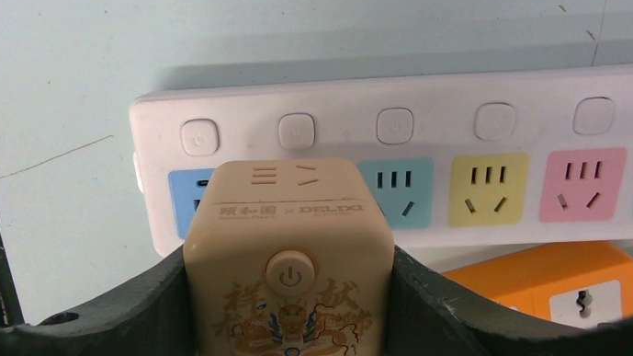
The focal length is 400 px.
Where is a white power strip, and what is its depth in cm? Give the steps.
Pixel: (527, 157)
Edges: (403, 78), (412, 246)
Size in the image = √((412 - 403)² + (246 - 78)²) = 168 px
True size ≈ 7.6 cm
Distance from the camera = focal length · true size / size in the image = 400 · 7.6 / 168 = 18.1 cm
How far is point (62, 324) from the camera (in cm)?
6.7
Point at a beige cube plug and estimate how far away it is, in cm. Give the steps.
Pixel: (289, 246)
Edges: (187, 275), (390, 267)
Size in the image = √((390 - 187)² + (275 - 267)²) = 203 px
True size ≈ 5.4 cm
Distance from the camera = focal length · true size / size in the image = 400 · 5.4 / 203 = 10.6 cm
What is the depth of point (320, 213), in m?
0.105
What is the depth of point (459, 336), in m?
0.065
